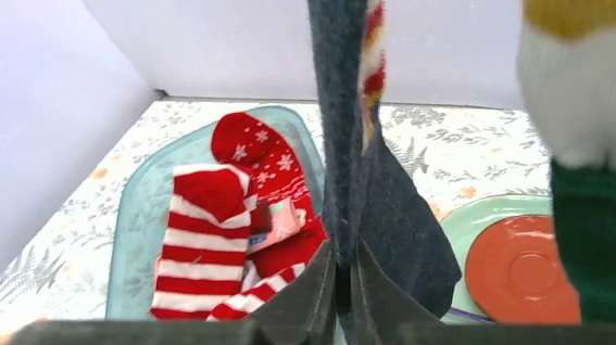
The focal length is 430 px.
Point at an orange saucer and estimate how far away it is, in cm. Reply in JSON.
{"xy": [517, 282], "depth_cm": 38.1}
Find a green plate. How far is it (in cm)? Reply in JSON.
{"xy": [467, 222], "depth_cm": 43.7}
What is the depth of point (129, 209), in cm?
52.0
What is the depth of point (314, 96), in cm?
70.7
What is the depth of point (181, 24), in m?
0.694
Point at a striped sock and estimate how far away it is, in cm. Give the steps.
Position in the image: (199, 271)
Edges: (165, 237), (245, 250)
Span in pixels = sqrt((245 - 165)^2 + (250 - 237)^2) = 81 px
True span ≈ 7.5 cm
Depth = focal length * true span / span in pixels = 430 * 7.5 / 81 = 39.8 cm
